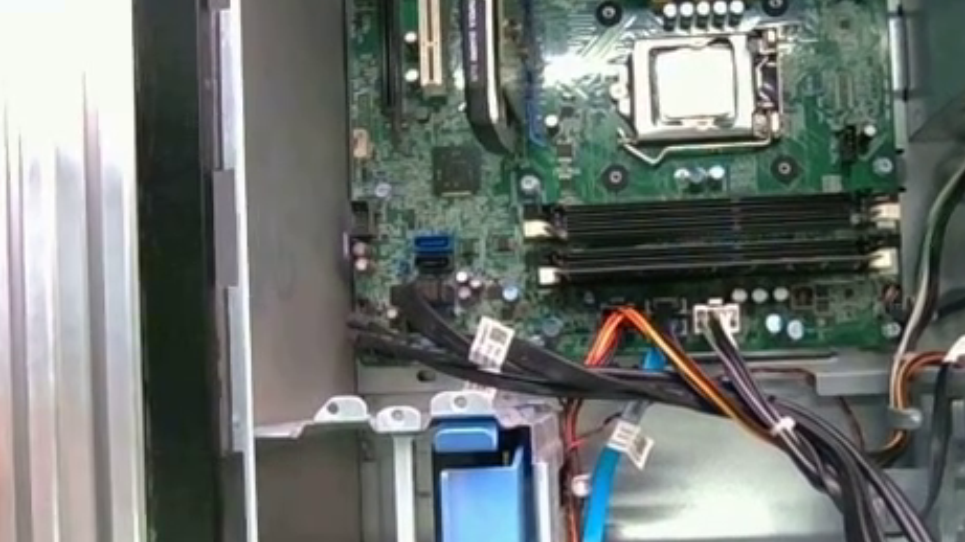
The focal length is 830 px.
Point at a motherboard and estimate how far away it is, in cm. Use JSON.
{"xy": [622, 91], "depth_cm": 37.1}
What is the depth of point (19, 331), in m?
0.400
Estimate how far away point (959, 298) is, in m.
0.372
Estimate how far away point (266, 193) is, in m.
0.292
